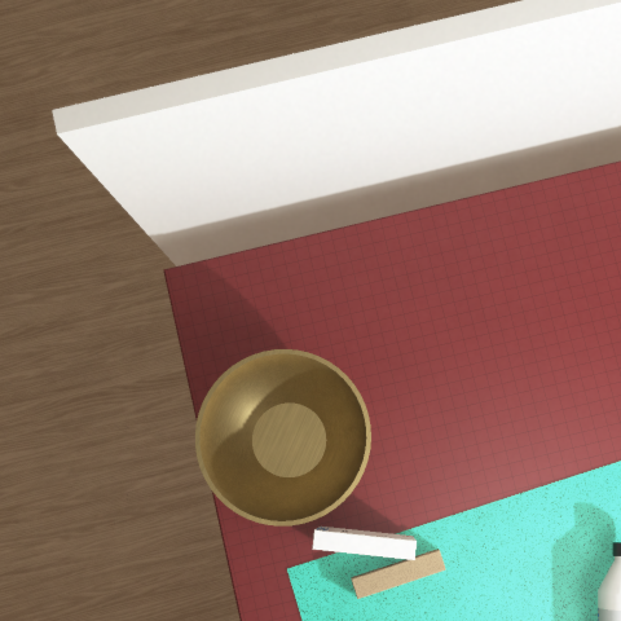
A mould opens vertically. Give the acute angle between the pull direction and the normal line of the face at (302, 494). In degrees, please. 52°
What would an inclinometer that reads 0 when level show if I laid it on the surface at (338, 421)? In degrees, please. 50°
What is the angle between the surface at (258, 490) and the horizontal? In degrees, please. 53°
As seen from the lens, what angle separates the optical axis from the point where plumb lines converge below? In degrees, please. 9°
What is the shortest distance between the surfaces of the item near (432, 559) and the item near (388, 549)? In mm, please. 4 millimeters
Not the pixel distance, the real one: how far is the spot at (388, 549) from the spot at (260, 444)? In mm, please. 203 millimeters
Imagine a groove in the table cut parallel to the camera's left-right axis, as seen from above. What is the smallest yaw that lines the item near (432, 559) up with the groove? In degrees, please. 17°
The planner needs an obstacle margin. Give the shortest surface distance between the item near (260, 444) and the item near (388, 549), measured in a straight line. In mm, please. 8 millimeters
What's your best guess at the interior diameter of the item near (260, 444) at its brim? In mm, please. 162 millimeters
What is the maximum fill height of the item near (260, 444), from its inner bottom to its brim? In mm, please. 79 millimeters
